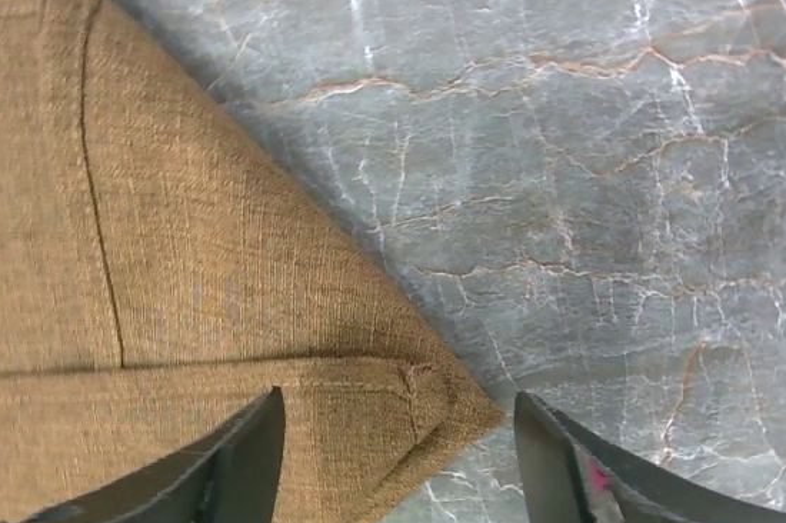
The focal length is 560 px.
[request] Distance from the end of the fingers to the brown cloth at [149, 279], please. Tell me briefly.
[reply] Distance from the fingertips to the brown cloth: 8.7 cm.
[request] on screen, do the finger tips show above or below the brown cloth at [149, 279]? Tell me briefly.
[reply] The finger tips appear below the brown cloth at [149, 279] in the photo.
